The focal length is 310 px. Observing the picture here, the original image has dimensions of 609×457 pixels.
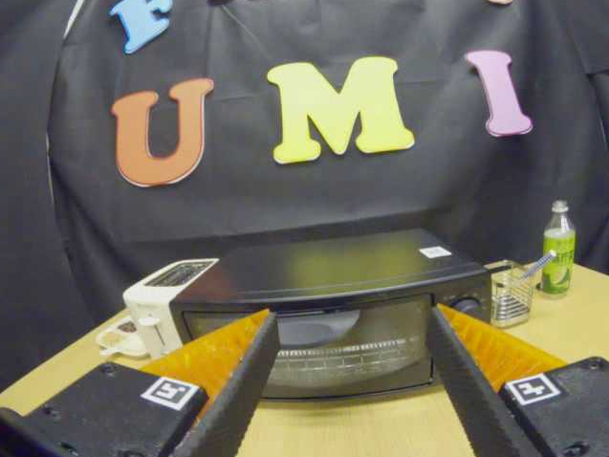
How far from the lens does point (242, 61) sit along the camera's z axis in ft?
2.42

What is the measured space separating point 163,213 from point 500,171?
0.88 metres

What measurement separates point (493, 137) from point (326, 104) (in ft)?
1.47

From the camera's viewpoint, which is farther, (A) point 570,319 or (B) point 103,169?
(B) point 103,169

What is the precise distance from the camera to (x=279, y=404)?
0.32 meters

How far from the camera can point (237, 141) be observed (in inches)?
29.12

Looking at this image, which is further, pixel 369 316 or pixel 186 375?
pixel 369 316

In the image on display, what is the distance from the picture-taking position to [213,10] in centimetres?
72.6

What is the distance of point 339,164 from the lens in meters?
0.72

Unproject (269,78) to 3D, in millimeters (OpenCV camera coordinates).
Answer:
(-107, -446, 735)

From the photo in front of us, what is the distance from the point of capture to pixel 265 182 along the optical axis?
735 millimetres

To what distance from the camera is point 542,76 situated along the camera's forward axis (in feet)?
2.09

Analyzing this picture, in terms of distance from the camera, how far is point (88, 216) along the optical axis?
75.4cm

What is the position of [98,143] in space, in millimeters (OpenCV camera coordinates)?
(-627, -263, 755)

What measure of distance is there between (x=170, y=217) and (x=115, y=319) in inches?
12.84

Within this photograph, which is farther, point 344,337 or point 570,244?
point 570,244

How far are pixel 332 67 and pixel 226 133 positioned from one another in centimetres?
34.4
